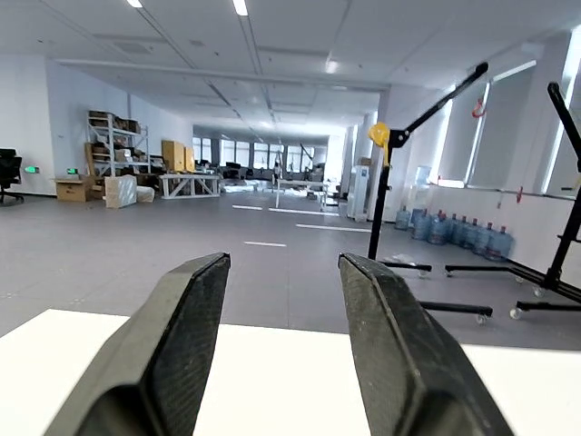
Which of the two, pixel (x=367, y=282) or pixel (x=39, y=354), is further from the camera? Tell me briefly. Pixel (x=39, y=354) is further.
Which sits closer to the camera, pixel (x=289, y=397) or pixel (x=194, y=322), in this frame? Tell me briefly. That's pixel (x=194, y=322).
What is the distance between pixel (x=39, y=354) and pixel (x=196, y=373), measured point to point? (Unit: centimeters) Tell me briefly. About 50.3 centimetres.
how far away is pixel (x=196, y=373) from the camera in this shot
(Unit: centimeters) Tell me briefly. It's roughly 7.1 centimetres from the lens.
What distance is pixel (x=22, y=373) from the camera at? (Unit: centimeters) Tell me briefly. The camera is 36.9 centimetres from pixel (x=22, y=373).
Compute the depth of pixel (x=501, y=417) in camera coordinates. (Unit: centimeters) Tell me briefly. Roughly 4.7 centimetres from the viewpoint.
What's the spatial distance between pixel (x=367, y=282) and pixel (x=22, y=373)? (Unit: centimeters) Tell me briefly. It comes to 51.5 centimetres.
